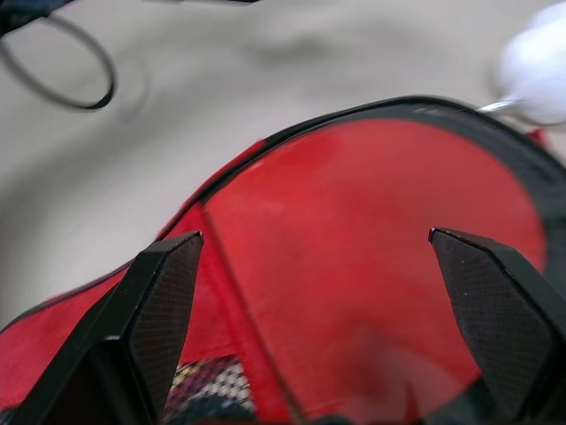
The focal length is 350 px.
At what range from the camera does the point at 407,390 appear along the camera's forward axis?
0.106m

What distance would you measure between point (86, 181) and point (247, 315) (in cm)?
16.3

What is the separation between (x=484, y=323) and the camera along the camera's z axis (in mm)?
77

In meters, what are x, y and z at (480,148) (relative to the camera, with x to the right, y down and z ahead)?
(0.103, -0.032, 0.175)

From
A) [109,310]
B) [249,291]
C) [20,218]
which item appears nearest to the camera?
[109,310]

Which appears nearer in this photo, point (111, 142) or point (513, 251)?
point (513, 251)

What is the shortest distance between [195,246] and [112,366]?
4.4cm

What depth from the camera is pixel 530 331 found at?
63 mm

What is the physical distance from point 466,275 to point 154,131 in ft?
0.754

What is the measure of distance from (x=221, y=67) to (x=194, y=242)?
0.226 meters

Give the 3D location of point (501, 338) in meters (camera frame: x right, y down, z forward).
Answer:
(0.046, 0.026, 0.071)

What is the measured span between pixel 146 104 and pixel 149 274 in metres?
0.239

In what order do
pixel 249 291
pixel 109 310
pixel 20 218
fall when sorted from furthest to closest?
pixel 20 218
pixel 249 291
pixel 109 310

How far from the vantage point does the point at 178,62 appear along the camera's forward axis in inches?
11.74

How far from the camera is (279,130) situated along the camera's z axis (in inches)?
8.70

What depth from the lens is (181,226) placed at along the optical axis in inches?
7.00

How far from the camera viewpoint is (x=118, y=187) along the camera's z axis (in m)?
0.228

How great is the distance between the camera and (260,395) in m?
0.131

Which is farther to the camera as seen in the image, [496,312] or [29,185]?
[29,185]

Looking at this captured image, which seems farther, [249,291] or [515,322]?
[249,291]

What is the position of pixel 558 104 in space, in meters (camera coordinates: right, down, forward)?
(0.157, -0.060, 0.193)

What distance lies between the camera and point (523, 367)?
6.5cm
